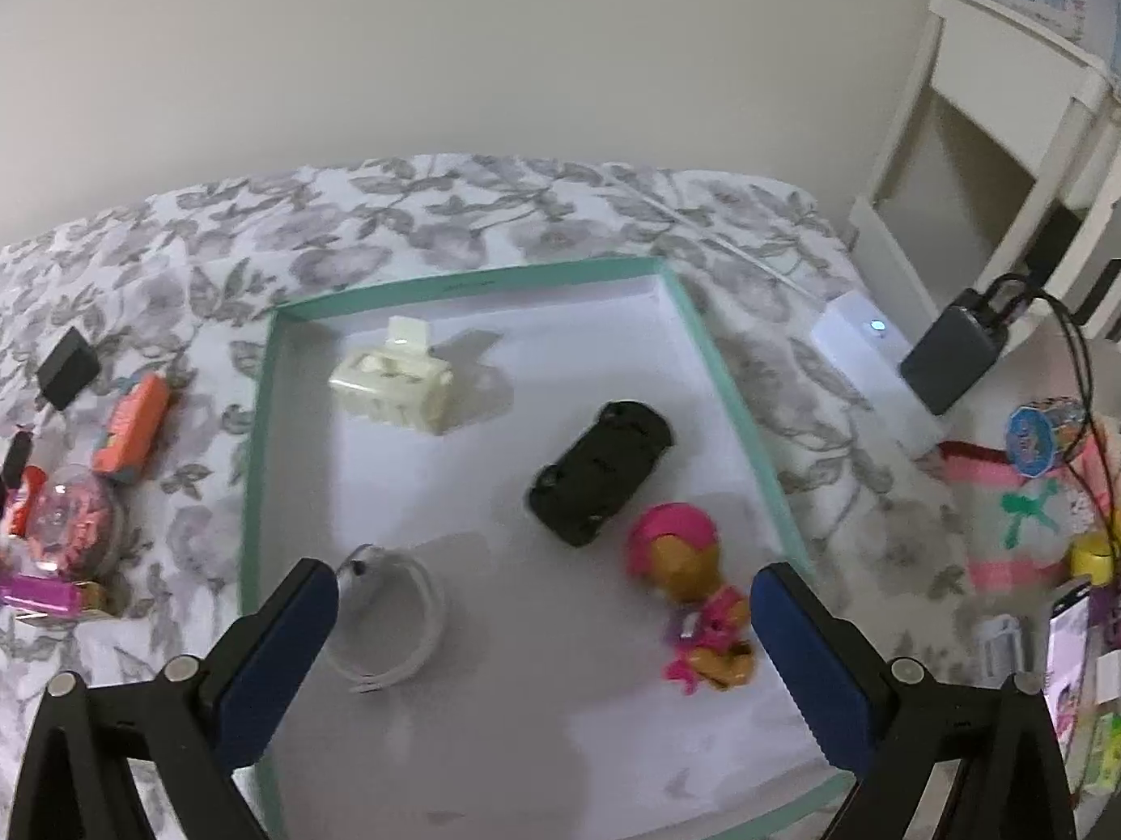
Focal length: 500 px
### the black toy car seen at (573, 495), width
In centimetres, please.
3.3 cm, roughly.

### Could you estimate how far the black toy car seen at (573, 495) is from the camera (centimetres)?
Maybe 20.4 cm.

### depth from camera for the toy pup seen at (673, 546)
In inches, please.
The toy pup seen at (673, 546) sits about 7.1 in away.

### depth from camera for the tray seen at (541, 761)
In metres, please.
About 0.167 m from the camera.

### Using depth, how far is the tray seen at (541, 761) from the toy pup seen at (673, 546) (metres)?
Roughly 0.104 m.

